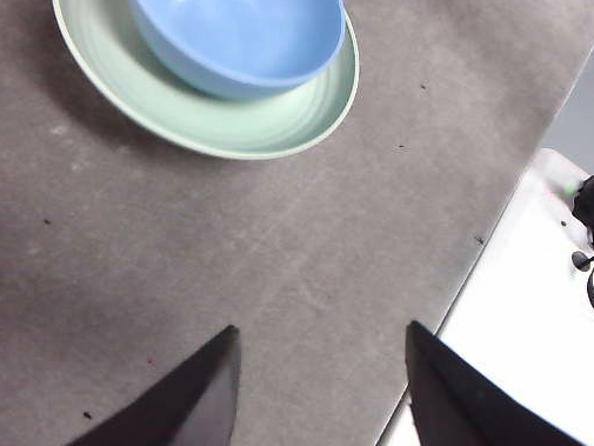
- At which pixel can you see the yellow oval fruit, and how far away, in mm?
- yellow oval fruit not visible
